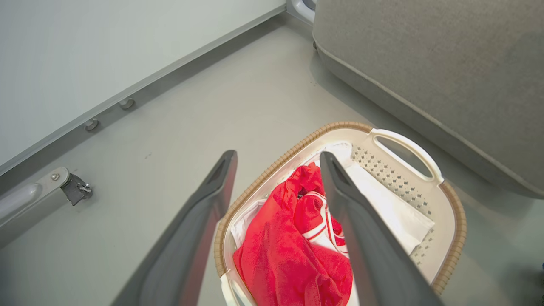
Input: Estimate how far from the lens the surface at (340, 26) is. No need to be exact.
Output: about 37 cm
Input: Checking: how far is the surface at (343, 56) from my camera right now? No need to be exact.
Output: about 40 cm
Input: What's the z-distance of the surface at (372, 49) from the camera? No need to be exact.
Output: about 35 cm
